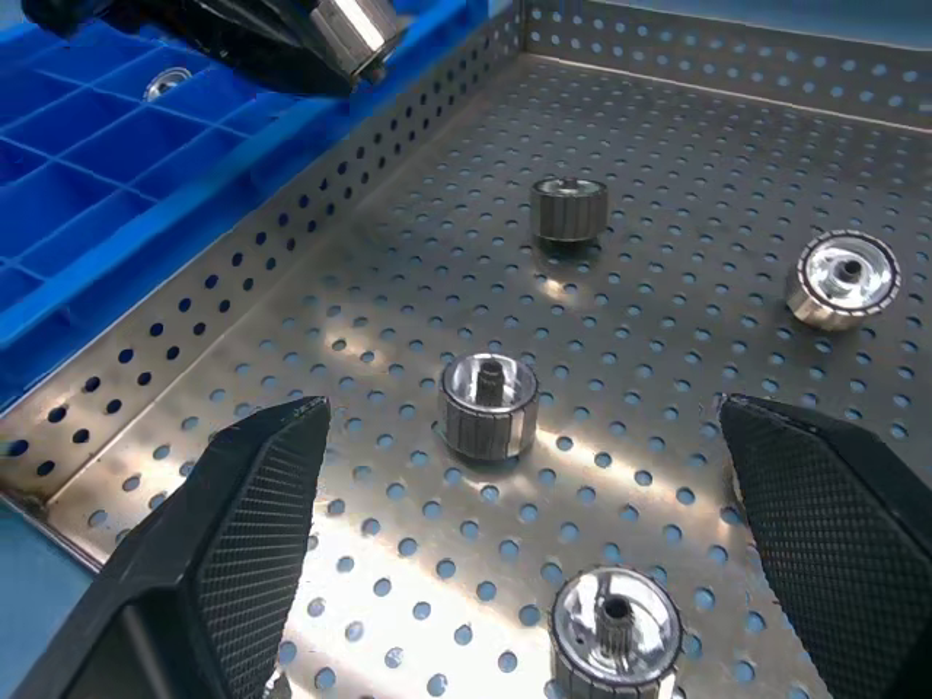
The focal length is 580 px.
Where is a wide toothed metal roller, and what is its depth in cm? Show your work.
Position in the image: (568, 204)
Edge pixels: (532, 209), (607, 209)
Apparent span = 607 - 532 = 75 px
Physical span: about 3.9 cm
Depth = focal length * physical span / apparent span = 580 * 3.9 / 75 = 30.2 cm
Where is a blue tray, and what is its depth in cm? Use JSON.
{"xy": [124, 233], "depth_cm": 23.2}
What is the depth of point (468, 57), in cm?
39.1
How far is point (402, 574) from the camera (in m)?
0.208
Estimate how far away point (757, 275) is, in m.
0.297
